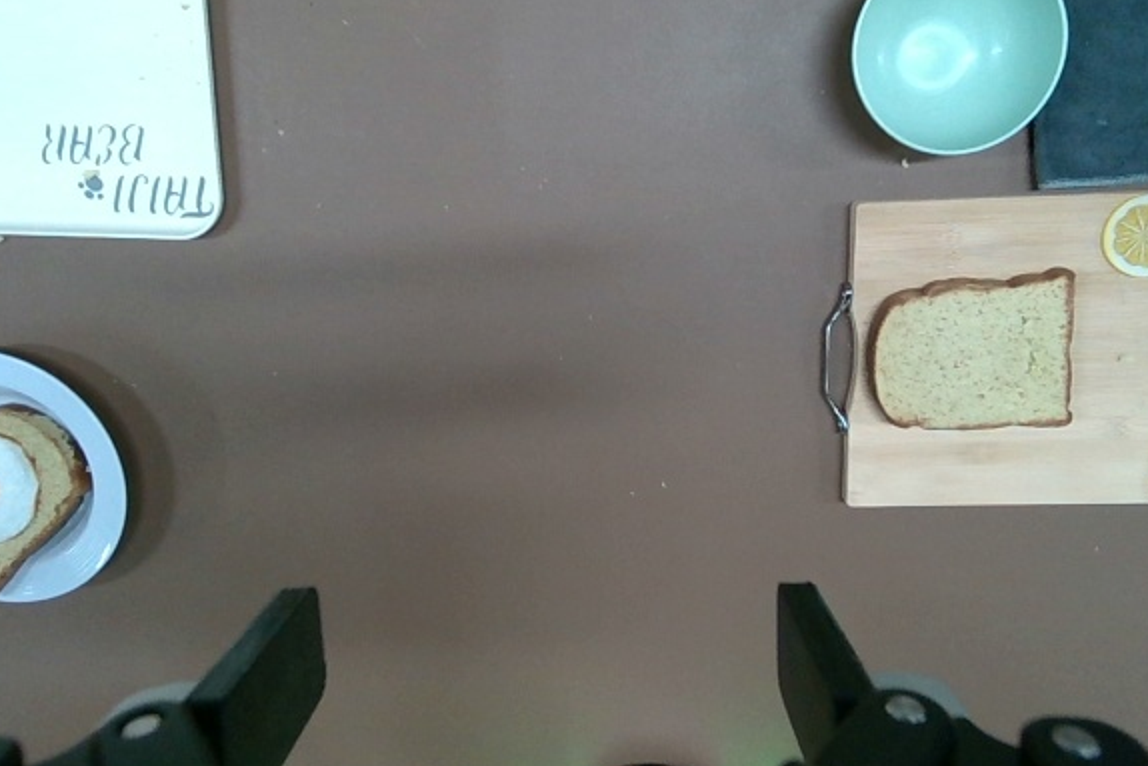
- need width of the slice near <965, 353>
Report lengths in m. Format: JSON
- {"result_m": 0.145}
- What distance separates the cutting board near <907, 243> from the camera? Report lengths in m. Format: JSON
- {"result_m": 0.553}
